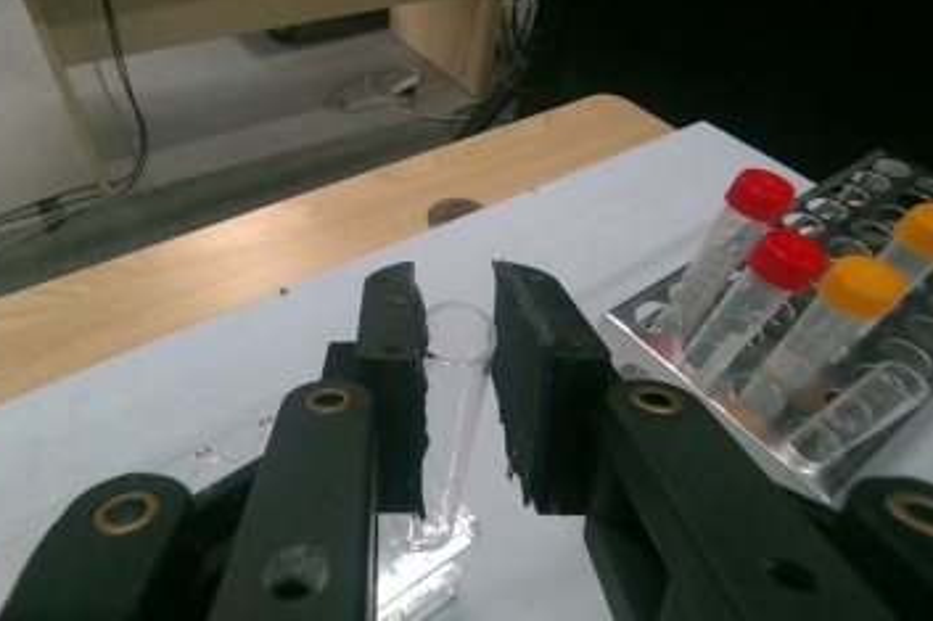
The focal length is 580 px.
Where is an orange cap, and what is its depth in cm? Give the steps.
Pixel: (860, 286)
Edge pixels: (849, 312), (875, 260)
Size in the image = sqrt((875 - 849)^2 + (312 - 260)^2) = 58 px
Actual size: about 2.0 cm
Depth = focal length * actual size / size in the image = 580 * 2.0 / 58 = 20.0 cm
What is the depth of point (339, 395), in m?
0.073
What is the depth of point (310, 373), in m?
0.309
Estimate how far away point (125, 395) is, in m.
0.296
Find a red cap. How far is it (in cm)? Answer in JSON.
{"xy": [786, 255], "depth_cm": 18.6}
